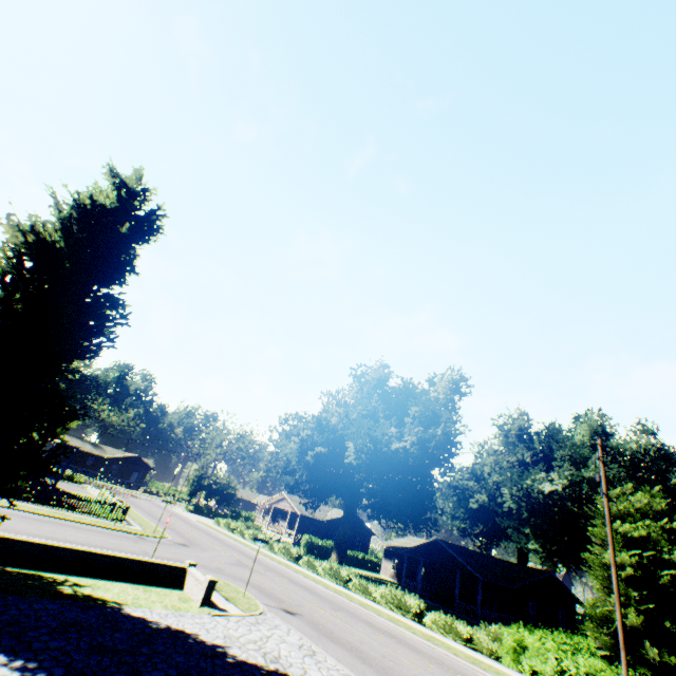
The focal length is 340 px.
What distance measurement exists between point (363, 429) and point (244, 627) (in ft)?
60.5

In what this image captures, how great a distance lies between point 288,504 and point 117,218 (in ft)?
155

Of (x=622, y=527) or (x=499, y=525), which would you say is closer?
(x=622, y=527)

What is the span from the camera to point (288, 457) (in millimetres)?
39219

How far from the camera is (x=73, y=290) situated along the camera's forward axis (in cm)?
1270

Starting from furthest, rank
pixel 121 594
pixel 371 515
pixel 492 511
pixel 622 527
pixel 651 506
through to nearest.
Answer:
pixel 492 511
pixel 651 506
pixel 371 515
pixel 622 527
pixel 121 594

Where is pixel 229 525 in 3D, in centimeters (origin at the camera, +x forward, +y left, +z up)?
(4428, 1418, -2456)

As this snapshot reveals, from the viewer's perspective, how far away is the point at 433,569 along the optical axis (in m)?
40.7

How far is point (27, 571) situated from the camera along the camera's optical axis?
11898mm

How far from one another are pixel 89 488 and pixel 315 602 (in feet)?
139

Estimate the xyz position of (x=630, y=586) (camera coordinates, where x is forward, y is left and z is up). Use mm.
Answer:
(24328, -21021, -17904)

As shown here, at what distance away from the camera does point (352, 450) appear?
32.5 meters

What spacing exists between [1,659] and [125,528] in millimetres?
20917

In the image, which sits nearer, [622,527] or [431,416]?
[622,527]

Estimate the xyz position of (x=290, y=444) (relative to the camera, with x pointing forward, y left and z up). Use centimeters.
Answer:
(3681, 512, -1156)

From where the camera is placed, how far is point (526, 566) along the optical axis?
1448 inches

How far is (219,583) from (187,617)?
19.6 feet

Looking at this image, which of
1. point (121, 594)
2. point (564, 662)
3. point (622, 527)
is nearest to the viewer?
point (121, 594)

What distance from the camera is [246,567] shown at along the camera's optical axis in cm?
2420

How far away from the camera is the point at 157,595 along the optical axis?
1344 centimetres

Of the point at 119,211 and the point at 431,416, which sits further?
the point at 431,416

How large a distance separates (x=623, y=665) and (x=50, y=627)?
21560mm

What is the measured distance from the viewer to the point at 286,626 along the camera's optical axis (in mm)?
14086
